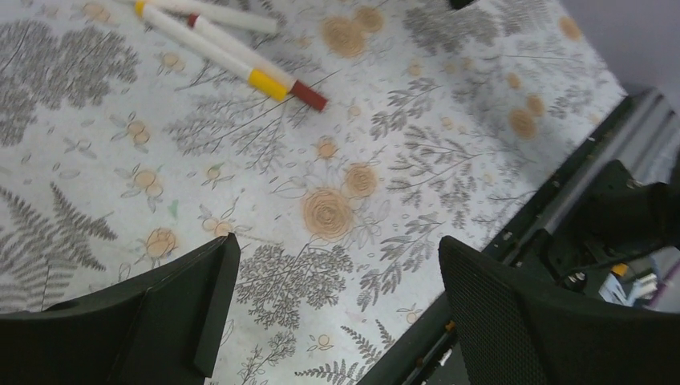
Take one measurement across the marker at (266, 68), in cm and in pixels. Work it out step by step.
True size: about 12.7 cm
Endpoints: (188, 16), (323, 107)
Size in the image = sqrt((323 - 188)^2 + (107 - 16)^2) = 163 px
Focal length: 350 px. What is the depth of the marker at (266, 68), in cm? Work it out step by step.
Distance = focal length * true size / size in the image = 350 * 12.7 / 163 = 27.3 cm
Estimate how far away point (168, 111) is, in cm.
24.3
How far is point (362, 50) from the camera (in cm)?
32.7
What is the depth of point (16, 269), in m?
0.19
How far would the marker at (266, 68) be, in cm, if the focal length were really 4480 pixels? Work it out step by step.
Distance = focal length * true size / size in the image = 4480 * 12.7 / 163 = 349.1 cm
